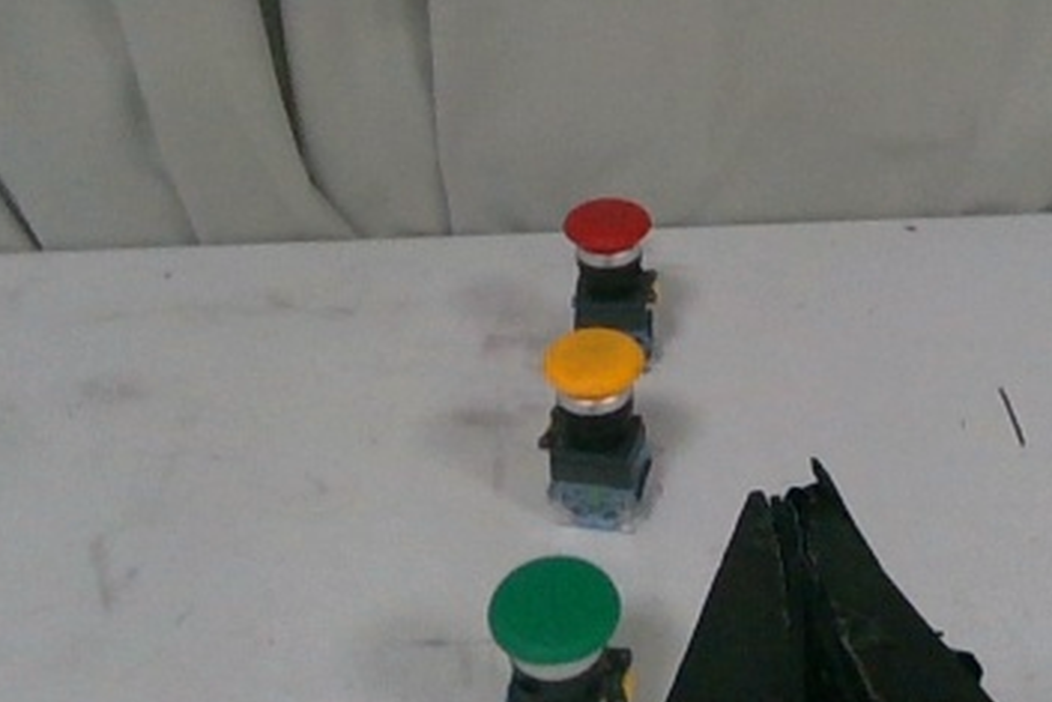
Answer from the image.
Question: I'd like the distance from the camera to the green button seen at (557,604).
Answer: 13.2 in

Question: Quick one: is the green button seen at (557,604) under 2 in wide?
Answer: yes

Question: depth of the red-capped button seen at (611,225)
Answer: 20.0 in

